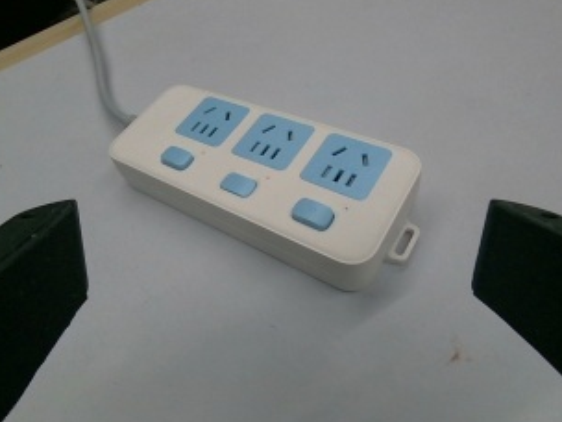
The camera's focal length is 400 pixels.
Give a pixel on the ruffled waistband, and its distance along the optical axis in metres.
No ruffled waistband in view, so I can't say.
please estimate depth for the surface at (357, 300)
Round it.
The camera is 0.19 m from the surface at (357, 300).
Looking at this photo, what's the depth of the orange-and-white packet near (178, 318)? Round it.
I can't find the orange-and-white packet in this picture.
